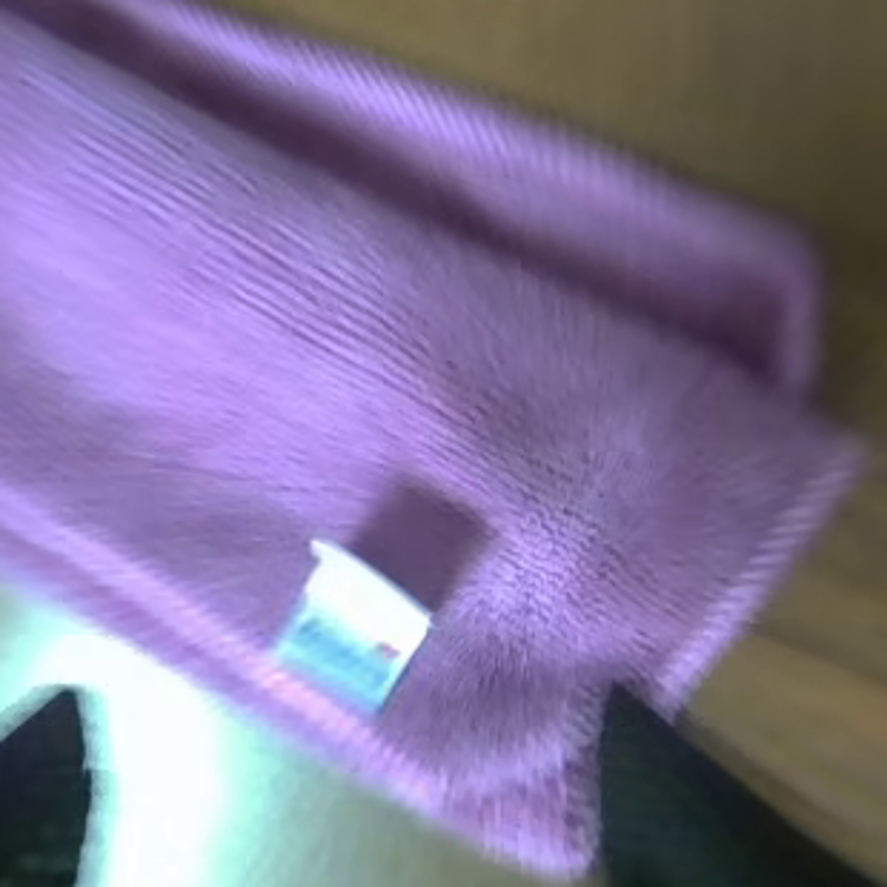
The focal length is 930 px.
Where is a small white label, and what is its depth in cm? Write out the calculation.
Pixel: (353, 633)
Endpoints: (314, 679), (378, 574)
Size in the image = sqrt((378 - 314)^2 + (679 - 574)^2) = 123 px
Physical size ≈ 2.5 cm
Distance from the camera = focal length * physical size / size in the image = 930 * 2.5 / 123 = 18.9 cm
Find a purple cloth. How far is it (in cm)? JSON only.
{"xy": [138, 287], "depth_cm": 17.9}
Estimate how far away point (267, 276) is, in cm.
17.3
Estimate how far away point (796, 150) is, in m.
0.160
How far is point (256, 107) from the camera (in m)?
0.177
